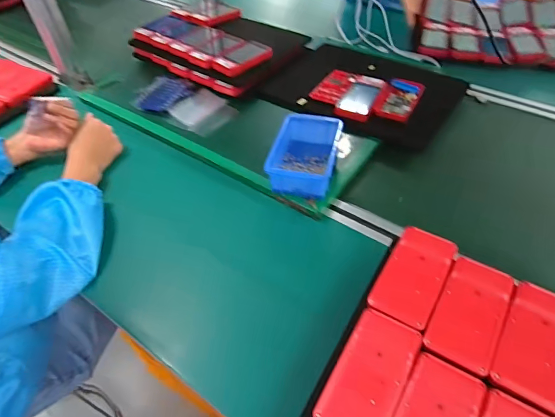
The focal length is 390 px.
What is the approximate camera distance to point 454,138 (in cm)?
101.7

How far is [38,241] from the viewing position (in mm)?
505

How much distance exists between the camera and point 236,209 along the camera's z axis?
2.011 ft

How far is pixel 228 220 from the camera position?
0.612 metres

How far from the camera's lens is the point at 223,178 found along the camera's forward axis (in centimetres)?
63.4

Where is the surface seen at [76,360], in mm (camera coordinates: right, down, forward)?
(-357, 270, 701)

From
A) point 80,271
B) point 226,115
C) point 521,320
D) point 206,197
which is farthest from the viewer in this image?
point 226,115

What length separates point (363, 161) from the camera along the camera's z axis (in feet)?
2.198

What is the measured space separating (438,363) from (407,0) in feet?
3.294

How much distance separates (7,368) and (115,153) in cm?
36.6

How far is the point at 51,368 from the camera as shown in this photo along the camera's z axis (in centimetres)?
66.7

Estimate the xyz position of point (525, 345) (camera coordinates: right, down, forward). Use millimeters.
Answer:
(241, 132, 374)

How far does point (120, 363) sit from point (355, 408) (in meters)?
1.013

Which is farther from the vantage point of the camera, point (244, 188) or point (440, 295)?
point (244, 188)

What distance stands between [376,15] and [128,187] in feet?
2.378

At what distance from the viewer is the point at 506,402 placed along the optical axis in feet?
1.103

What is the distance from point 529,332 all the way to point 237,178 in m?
0.440

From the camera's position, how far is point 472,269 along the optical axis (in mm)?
431

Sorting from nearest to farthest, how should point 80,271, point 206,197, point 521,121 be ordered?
point 80,271 → point 206,197 → point 521,121

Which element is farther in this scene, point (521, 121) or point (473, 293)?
point (521, 121)

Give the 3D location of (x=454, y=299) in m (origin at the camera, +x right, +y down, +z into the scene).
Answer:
(0.187, 0.095, 0.408)

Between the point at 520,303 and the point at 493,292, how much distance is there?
26 mm

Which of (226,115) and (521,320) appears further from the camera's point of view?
(226,115)
